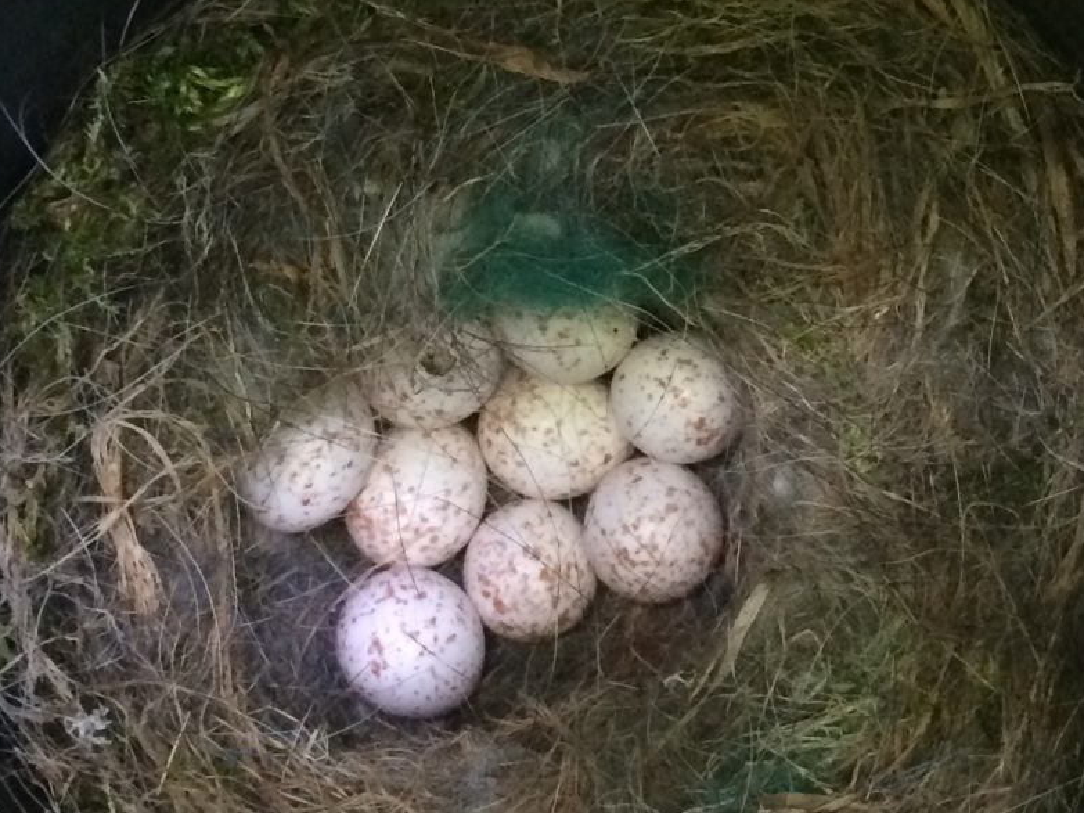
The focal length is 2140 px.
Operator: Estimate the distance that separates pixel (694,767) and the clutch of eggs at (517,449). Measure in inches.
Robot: 1.3 in
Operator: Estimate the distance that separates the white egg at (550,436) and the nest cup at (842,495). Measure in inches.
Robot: 1.1 in
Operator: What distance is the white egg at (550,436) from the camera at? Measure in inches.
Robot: 7.6 in
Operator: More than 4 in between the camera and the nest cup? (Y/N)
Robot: Y
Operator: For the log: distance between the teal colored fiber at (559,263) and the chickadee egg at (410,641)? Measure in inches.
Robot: 1.4 in
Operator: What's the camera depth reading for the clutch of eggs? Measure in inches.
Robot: 7.6 in
